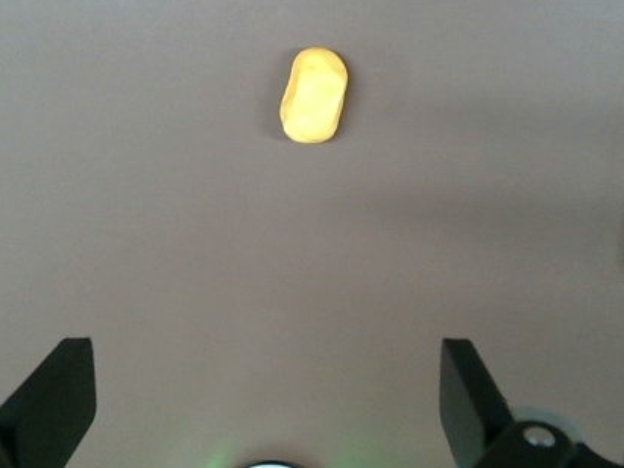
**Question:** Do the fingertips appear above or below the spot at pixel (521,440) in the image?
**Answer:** Above

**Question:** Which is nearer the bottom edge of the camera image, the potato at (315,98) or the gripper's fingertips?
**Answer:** The gripper's fingertips

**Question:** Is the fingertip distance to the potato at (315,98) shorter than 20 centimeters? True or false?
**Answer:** False

